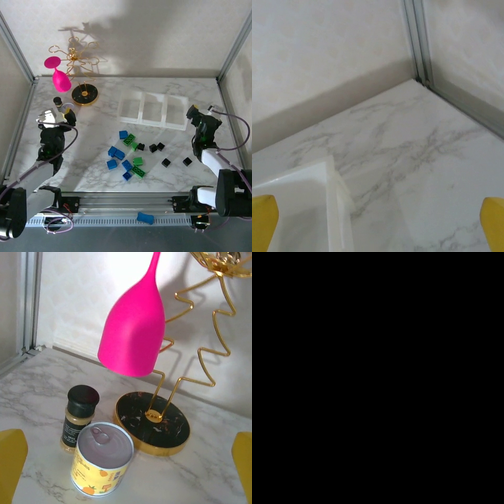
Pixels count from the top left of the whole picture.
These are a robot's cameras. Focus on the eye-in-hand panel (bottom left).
Prompt: The dark-capped spice jar located at x=80, y=415 — how wide is it in reality?
Response: roughly 3.6 centimeters

Prompt: distance camera the dark-capped spice jar located at x=80, y=415
Response: roughly 26.3 centimeters

